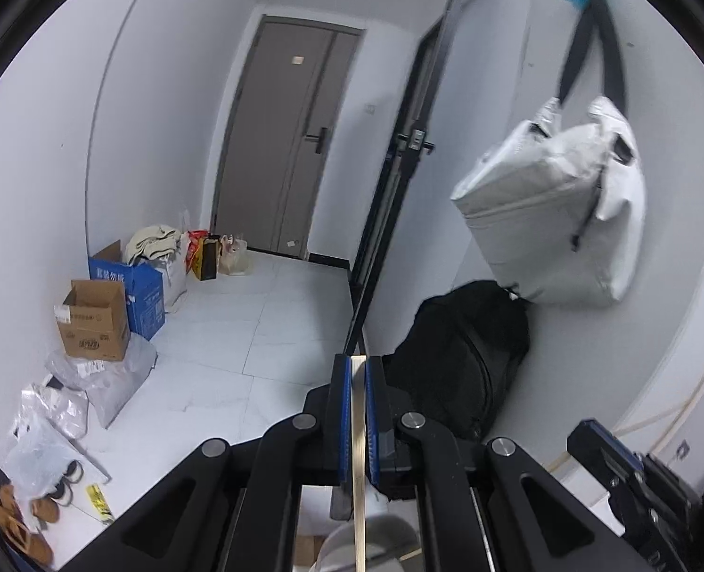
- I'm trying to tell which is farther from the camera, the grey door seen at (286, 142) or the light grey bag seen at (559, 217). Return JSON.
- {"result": "grey door"}
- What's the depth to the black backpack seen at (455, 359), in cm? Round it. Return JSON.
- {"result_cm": 38}
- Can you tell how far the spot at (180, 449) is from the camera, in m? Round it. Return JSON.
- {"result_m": 0.68}
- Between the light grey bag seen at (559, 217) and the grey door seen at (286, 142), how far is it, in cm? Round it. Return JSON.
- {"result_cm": 219}
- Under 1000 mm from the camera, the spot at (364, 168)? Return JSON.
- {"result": false}
